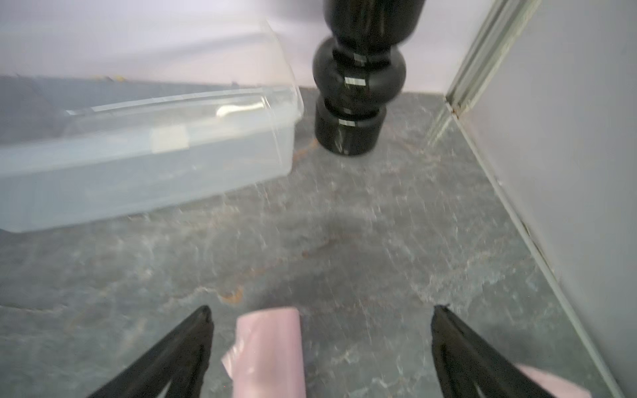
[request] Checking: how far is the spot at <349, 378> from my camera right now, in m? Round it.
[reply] I'd say 0.17 meters.
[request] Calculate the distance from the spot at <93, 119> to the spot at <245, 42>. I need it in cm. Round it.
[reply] The distance is about 23 centimeters.
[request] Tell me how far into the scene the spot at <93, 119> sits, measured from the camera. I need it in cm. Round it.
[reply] About 30 centimeters from the camera.
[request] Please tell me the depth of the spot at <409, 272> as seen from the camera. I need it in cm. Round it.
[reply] Depth: 22 centimeters.
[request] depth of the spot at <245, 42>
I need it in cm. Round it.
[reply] The depth is 31 centimeters.
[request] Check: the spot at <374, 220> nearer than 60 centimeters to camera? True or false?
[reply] True.
